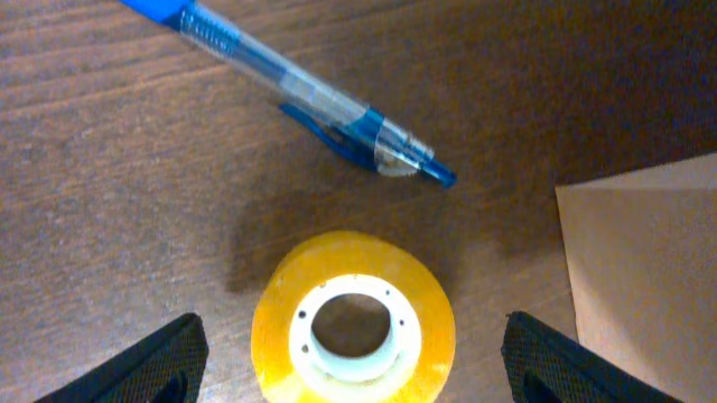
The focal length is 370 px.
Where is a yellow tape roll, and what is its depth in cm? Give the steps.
Position in the image: (344, 262)
Edge pixels: (254, 316), (452, 316)
Apparent span = 452 - 254 = 198 px
Actual span: about 5.3 cm
Distance from the camera = focal length * actual span / apparent span = 370 * 5.3 / 198 = 9.9 cm
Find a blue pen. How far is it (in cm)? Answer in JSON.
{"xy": [379, 144], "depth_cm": 10.4}
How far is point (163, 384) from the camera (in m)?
0.07
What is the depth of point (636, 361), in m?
0.10
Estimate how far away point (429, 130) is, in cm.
11.5
